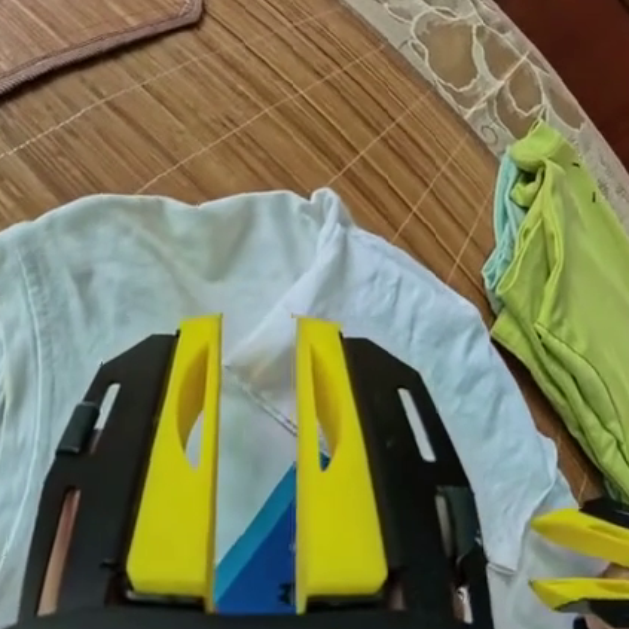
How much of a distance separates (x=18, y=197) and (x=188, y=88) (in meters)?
0.158

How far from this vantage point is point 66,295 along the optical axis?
183 millimetres

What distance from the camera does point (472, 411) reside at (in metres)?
0.309

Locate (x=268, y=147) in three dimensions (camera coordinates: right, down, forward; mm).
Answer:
(-33, -128, 308)

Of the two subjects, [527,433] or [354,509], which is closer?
[354,509]

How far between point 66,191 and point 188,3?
242 millimetres

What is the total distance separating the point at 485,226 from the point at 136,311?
0.386 meters

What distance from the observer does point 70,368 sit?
18.0 centimetres

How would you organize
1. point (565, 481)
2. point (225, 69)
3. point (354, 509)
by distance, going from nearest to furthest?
point (354, 509), point (225, 69), point (565, 481)

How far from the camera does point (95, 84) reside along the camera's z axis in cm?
24.1

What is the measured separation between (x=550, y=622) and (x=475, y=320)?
1.055 ft

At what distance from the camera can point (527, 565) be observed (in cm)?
31.7

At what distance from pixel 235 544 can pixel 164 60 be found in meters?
0.342

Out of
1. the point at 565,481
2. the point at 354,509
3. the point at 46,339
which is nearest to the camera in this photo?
the point at 354,509

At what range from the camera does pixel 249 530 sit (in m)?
0.205

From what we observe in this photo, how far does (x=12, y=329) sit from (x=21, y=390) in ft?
0.099

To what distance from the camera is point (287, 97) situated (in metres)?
0.341

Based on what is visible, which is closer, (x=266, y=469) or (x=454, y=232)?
(x=266, y=469)

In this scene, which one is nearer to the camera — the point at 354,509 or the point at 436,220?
the point at 354,509

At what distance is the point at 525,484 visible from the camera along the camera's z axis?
32.1 cm

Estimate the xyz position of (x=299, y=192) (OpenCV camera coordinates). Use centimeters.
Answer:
(-1.0, -9.2, 30.9)

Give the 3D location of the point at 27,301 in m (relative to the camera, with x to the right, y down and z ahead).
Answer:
(-0.138, -0.008, 0.172)

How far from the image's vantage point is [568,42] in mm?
530
